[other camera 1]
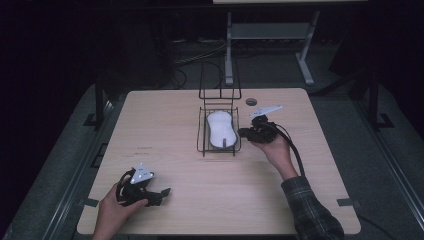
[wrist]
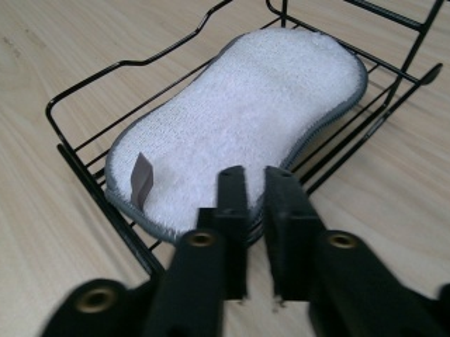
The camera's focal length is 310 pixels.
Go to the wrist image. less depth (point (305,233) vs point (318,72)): point (305,233)
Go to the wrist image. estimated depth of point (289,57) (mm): 197
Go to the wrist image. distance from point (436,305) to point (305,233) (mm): 28
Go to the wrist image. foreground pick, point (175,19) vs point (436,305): point (436,305)
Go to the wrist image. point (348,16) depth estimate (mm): 293
